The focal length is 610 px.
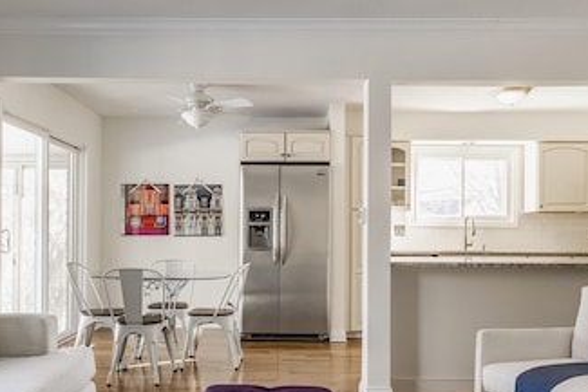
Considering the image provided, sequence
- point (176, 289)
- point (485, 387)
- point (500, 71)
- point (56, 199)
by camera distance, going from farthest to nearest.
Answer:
point (56, 199) > point (176, 289) > point (500, 71) > point (485, 387)

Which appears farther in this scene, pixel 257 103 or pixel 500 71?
pixel 257 103

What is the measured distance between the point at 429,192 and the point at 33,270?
418 cm

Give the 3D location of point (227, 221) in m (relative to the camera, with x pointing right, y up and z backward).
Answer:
(-0.75, -0.29, -6.76)

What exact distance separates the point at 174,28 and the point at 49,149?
7.60ft

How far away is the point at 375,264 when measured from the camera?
3.86m

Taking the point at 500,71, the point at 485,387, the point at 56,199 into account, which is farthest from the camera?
the point at 56,199

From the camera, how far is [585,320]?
313 cm

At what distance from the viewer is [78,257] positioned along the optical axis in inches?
239

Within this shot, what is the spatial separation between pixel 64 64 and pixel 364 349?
2.66 m

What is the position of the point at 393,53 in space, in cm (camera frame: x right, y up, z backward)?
(63, 90, -396)

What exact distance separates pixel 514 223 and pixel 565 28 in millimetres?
3229

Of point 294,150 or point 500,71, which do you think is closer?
point 500,71

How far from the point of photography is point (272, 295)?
625 centimetres

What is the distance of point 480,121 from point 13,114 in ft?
15.3

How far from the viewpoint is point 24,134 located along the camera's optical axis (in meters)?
5.38

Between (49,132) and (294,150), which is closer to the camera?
(49,132)

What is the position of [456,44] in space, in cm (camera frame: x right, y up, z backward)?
(103, 95, -394)

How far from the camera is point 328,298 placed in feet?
20.5

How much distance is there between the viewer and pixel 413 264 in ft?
13.1

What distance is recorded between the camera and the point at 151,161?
681cm

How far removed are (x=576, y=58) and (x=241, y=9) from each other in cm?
212

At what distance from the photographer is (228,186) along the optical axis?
6785 mm
